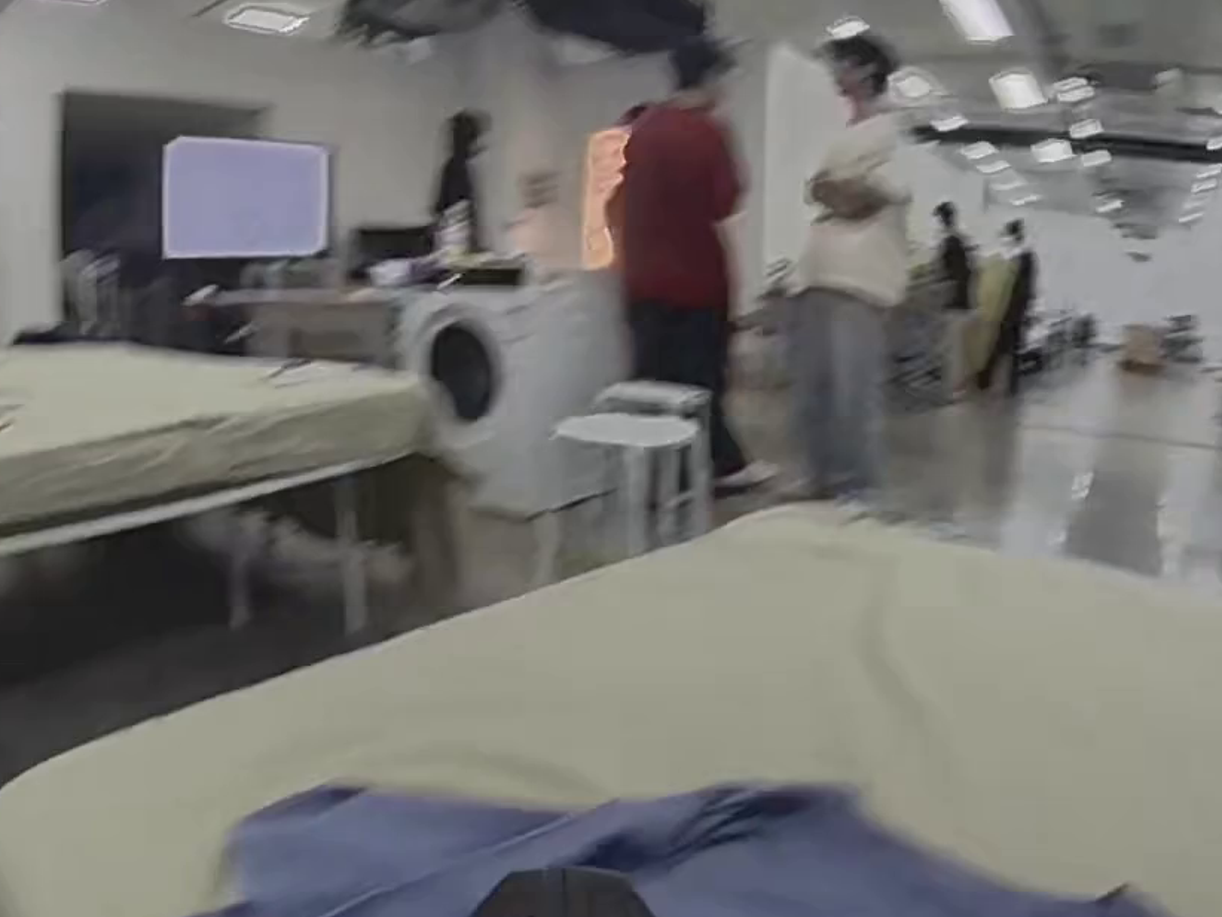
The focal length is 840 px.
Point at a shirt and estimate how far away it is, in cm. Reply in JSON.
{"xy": [677, 190], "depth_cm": 263.8}
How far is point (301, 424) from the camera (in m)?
1.475
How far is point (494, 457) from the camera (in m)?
2.758
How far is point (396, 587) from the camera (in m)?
2.063
